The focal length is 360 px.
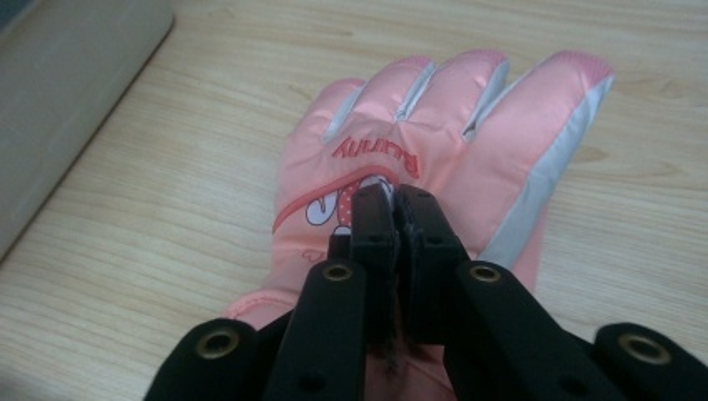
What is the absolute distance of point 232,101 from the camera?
0.231m

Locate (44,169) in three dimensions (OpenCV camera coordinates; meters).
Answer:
(-0.167, -0.016, 0.194)

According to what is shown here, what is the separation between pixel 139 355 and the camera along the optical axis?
0.165m

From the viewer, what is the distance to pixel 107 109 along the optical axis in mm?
225

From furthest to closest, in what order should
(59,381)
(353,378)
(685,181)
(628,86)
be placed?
1. (628,86)
2. (685,181)
3. (59,381)
4. (353,378)

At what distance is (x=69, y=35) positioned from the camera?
0.617 feet

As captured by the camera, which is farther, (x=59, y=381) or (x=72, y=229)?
(x=72, y=229)

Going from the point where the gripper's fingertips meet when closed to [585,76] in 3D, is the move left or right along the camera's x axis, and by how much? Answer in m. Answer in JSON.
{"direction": "right", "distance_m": 0.070}

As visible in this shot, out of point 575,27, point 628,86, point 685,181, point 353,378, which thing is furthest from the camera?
point 575,27

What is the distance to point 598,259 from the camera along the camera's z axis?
174mm

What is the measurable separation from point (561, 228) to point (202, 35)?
10.34 inches

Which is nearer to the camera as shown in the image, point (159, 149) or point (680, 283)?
point (680, 283)

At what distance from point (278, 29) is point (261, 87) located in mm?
56

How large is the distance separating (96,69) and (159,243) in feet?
0.364

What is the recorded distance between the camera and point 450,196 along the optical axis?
0.126 metres

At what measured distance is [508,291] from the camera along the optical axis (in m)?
0.066

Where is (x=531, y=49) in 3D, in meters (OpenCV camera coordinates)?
(0.118, -0.100, 0.239)

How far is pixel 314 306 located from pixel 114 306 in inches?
6.33

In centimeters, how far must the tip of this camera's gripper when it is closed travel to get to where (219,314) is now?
10.5

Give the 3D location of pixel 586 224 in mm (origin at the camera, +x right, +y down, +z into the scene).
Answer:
(118, 13, 183)

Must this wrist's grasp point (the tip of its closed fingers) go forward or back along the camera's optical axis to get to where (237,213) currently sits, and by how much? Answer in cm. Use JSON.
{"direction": "forward", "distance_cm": 8.3}

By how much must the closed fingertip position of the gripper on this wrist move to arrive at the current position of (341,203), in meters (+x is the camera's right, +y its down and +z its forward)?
(-0.013, -0.005, 0.025)

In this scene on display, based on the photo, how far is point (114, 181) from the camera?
0.681 feet

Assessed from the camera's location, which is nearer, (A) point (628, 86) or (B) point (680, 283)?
(B) point (680, 283)

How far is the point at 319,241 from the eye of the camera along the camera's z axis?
0.444 feet

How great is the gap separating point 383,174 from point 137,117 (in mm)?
179

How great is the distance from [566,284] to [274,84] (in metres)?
0.201
